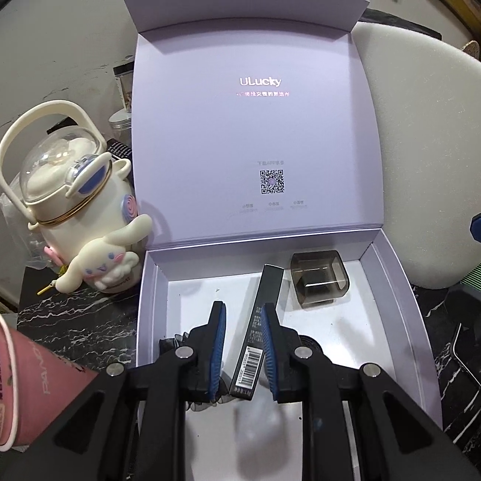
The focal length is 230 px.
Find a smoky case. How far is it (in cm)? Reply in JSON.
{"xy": [318, 279], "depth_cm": 18.8}
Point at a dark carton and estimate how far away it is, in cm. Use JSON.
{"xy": [255, 337], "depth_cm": 16.7}
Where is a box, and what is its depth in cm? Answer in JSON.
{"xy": [405, 296], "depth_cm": 15.9}
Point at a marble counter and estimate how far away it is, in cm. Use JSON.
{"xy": [76, 318], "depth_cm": 20.2}
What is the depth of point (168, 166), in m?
0.165
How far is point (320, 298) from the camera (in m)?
0.194
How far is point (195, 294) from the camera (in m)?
0.216
